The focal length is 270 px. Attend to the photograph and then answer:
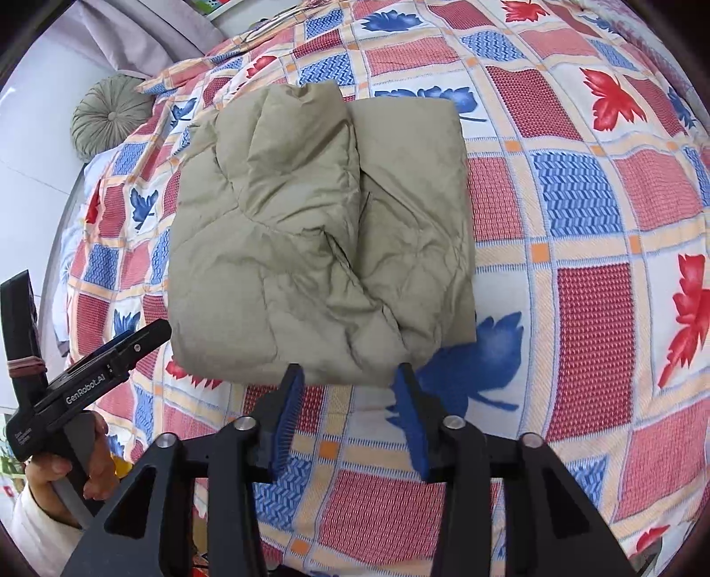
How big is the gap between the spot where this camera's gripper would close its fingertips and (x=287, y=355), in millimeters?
44

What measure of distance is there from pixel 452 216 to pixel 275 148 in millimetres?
138

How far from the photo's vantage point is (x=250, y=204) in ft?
0.611

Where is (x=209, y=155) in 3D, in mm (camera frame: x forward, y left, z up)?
(229, 145, 155)

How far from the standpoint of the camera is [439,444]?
6.9cm

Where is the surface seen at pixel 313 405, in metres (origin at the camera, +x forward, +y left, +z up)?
(0.244, 0.032, -0.098)

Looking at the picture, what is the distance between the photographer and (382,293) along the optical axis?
0.165 metres

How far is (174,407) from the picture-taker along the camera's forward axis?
32.0cm

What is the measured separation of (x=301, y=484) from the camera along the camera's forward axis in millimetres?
222

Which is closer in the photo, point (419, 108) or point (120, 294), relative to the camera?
point (419, 108)

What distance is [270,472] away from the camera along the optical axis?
62mm

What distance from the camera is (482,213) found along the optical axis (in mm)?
223

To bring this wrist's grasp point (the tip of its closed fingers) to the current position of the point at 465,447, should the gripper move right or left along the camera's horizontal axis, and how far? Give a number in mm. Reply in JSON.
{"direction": "right", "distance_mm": 32}

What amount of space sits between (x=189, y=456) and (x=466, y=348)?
0.670 ft

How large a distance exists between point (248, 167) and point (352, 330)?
0.153m

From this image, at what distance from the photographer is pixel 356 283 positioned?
0.160 metres

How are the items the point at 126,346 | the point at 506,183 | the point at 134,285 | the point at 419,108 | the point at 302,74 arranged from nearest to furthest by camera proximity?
the point at 126,346
the point at 419,108
the point at 506,183
the point at 302,74
the point at 134,285

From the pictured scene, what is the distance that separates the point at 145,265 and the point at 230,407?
1.164ft

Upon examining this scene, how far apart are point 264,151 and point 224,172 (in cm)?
5.9

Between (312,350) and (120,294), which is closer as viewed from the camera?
(312,350)

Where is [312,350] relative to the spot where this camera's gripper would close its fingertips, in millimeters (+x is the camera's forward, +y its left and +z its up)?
(22, 21, 9)

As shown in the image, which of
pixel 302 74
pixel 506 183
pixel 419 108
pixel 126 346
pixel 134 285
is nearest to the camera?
pixel 126 346

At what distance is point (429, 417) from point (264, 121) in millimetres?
224

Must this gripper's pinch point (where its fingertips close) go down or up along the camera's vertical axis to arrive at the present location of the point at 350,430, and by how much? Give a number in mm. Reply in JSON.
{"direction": "down", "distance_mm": 79}

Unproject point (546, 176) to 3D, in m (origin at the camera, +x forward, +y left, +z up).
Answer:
(0.198, -0.201, 0.127)

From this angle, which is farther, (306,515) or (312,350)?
(306,515)

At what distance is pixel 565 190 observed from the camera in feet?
0.617
